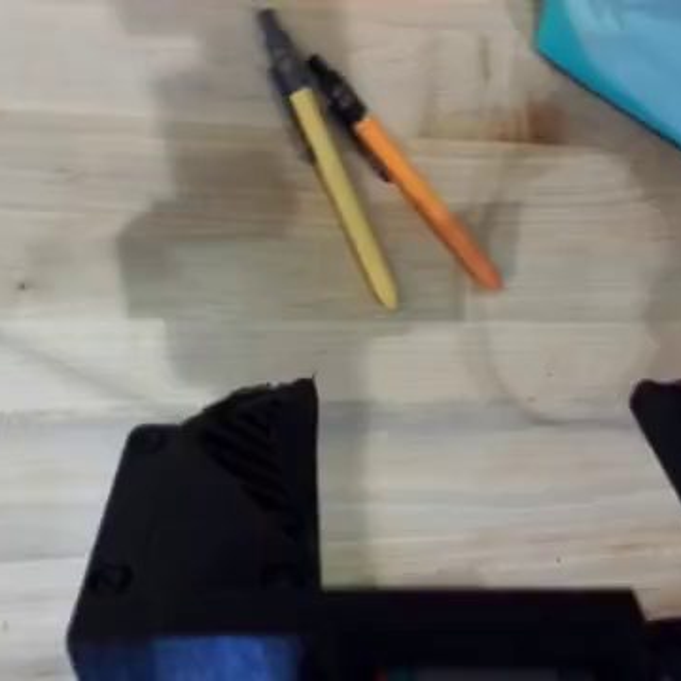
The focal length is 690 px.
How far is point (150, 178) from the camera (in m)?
0.301
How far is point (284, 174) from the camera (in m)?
0.312
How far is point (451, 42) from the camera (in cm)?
30.5
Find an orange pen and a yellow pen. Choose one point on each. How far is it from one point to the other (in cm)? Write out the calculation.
Orange pen: pixel (347, 104), depth ≈ 29.8 cm
Yellow pen: pixel (292, 76), depth ≈ 28.9 cm
Difference in the image plane ≈ 2.5 cm
Depth difference = 29.8 − 28.9 = 0.9 cm
Distance = √(difference in the image plane² + depth difference²) = √(2.5² + 0.9²) = 2.7 cm
